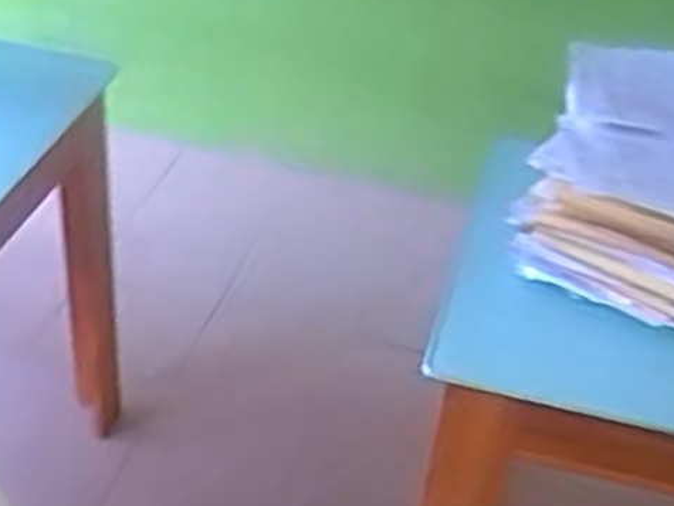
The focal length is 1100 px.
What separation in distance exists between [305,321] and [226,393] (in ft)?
0.732

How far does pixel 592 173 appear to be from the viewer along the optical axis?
1.181m

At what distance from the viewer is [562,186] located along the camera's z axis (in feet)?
3.935

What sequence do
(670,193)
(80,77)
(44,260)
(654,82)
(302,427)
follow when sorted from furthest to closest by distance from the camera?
(302,427) → (44,260) → (80,77) → (654,82) → (670,193)

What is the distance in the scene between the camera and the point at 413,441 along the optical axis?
1.981m

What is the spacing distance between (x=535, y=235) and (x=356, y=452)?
0.808 meters

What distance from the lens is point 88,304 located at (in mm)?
1963

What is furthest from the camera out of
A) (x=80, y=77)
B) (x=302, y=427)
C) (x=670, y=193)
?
(x=302, y=427)

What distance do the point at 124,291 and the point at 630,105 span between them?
1186mm

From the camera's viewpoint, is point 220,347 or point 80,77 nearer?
point 80,77

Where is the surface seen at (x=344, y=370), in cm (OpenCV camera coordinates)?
(1.3, 22.6, 210.2)

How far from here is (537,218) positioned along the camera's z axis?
123.9 centimetres

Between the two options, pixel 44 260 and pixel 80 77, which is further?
pixel 44 260

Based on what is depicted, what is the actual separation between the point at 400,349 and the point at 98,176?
2.281ft

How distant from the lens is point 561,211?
3.994 ft

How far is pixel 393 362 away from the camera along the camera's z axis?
2.103m

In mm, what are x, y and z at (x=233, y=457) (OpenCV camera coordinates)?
(-187, 369, 1970)

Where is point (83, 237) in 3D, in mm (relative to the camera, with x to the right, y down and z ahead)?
(-424, -26, 1834)

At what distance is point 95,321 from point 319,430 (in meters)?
0.455

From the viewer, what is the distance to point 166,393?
207.0 centimetres

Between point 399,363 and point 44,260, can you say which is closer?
point 44,260

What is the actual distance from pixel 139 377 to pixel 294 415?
1.027 feet

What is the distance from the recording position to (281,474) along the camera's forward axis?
193.2 cm
